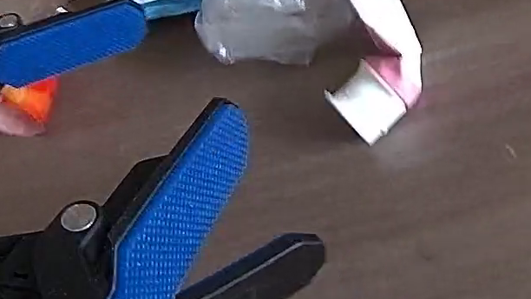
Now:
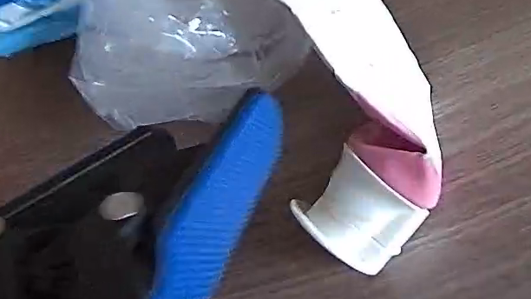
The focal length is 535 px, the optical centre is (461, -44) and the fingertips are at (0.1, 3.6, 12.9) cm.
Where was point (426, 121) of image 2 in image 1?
[412, 51]
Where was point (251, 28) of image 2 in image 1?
out of view
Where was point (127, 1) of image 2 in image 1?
out of view
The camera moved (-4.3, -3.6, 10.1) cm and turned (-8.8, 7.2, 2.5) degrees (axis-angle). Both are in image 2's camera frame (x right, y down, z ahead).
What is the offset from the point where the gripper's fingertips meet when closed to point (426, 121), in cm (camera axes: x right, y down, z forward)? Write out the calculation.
Match in image 1: (412, 51)
Lens distortion: small
With the camera's turn undone = (412, 51) rotated by (8.8, -7.2, -2.5) degrees = (347, -28)
Shift in y = -28 - 121 = -149 px
Pixels from centre = -28 - (-44) = 16 px
Depth = (focal length * move down - pixels from centre * move ahead) / shift = (535 * (-3.6) - 16 * 10.1) / (-149) = (-1926 - 161.6) / (-149) = -2087.6 / (-149) = 14.0 cm
Right of the camera = (x - centre x) * depth / focal length = (426 - 461) * 14.0 / 535 = -0.9 cm
Down from the camera = (y - centre y) * depth / focal length = (121 - (-44)) * 14.0 / 535 = 4.3 cm
Offset = (right, down, depth) - fingertips = (-0.9, 4.3, 14.0) - (0.1, 3.6, 12.9) = (-1.0, 0.7, 1.1) cm
If I closed now, would that point be between the fingertips? maybe
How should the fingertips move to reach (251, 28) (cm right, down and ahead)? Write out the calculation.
Match in image 1: out of view, so can't triangulate
Depth ≈ 14.5 cm
Right of the camera ≈ -6.1 cm
Down from the camera ≈ 2.1 cm
Offset = (right, down, depth) - fingertips = (-6.1, 2.1, 14.5) - (0.1, 3.6, 12.9) = (-6.2, -1.5, 1.6) cm
If I closed now, would that point be between the fingertips? no
